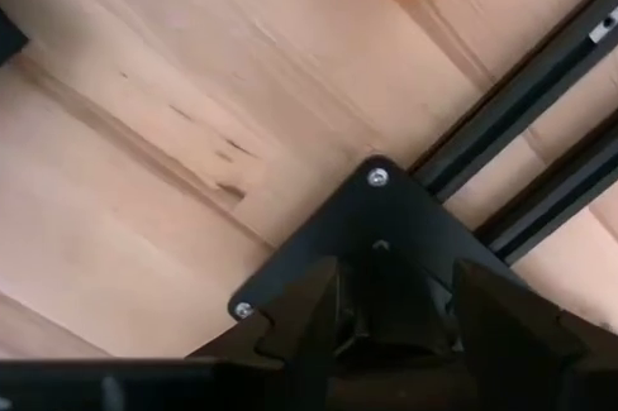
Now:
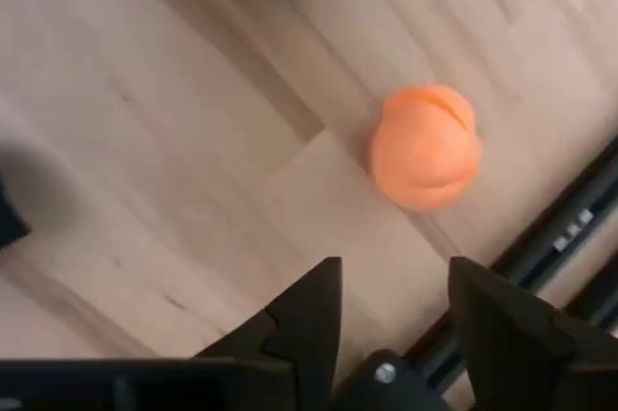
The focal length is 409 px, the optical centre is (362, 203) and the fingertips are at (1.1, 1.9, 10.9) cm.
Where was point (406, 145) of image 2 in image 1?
out of view
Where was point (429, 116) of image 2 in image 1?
out of view
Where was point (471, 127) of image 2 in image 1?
out of view
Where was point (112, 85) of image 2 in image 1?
out of view
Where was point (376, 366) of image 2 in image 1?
[368, 170]
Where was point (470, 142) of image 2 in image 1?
out of view
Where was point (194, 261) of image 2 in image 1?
[193, 74]
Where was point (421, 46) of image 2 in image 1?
out of view
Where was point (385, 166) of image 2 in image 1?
out of view
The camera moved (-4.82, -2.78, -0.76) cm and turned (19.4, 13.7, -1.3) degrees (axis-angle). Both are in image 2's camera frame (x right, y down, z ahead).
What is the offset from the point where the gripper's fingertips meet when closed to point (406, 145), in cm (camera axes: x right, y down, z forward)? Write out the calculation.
In image 1: out of view, so can't triangulate
Estimated depth ≈ 16.6 cm
Right of the camera = (x - centre x) · depth / focal length = (406 - 362) · 16.6 / 409 = 1.8 cm
Down from the camera = (y - centre y) · depth / focal length = (145 - 203) · 16.6 / 409 = -2.4 cm
From the fingertips = (right, down, depth) - fingertips = (1.8, -2.4, 16.6) - (1.1, 1.9, 10.9) = (0.7, -4.3, 5.7) cm
Between the fingers? no
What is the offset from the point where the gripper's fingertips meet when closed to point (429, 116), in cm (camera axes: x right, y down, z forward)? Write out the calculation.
In image 1: out of view, so can't triangulate
Estimated depth ≈ 16.5 cm
Right of the camera = (x - centre x) · depth / focal length = (429 - 362) · 16.5 / 409 = 2.7 cm
Down from the camera = (y - centre y) · depth / focal length = (116 - 203) · 16.5 / 409 = -3.5 cm
From the fingertips = (right, down, depth) - fingertips = (2.7, -3.5, 16.5) - (1.1, 1.9, 10.9) = (1.6, -5.4, 5.6) cm
Between the fingers? no
